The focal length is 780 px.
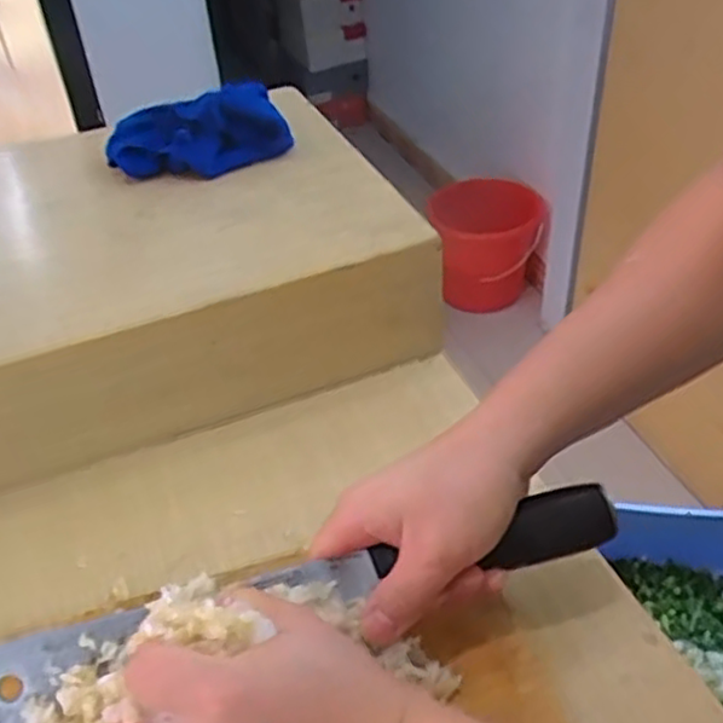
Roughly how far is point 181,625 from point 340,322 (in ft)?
0.83

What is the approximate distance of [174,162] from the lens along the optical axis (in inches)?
23.24

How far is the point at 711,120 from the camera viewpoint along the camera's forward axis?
1.31 m

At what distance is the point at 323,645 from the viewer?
0.31 metres

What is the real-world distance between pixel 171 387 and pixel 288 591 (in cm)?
19.0

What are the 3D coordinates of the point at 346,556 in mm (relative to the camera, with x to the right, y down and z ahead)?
(-7, 93, 375)

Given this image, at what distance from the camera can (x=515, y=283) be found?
76.87 inches

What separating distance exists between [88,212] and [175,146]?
0.268 feet

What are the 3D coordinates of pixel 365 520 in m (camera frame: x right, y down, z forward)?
(0.002, 0.072, 0.359)

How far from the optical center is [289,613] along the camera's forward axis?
0.33 meters

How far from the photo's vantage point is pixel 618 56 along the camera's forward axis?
1.31 meters

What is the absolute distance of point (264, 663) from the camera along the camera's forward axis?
0.30 metres

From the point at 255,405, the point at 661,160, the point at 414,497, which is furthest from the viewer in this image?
the point at 661,160

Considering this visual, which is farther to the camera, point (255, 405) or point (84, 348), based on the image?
point (255, 405)

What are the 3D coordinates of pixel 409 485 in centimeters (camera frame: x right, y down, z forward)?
(2.2, 5.6, 35.8)

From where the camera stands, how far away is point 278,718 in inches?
11.29

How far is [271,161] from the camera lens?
0.60m

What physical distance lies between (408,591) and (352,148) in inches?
14.93

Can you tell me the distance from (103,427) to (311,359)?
14.3 centimetres

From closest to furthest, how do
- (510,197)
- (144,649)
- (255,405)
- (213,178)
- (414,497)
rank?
(144,649) < (414,497) < (255,405) < (213,178) < (510,197)

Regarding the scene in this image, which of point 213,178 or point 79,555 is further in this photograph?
point 213,178

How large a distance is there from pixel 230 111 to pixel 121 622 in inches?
15.07

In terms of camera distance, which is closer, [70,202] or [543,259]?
[70,202]
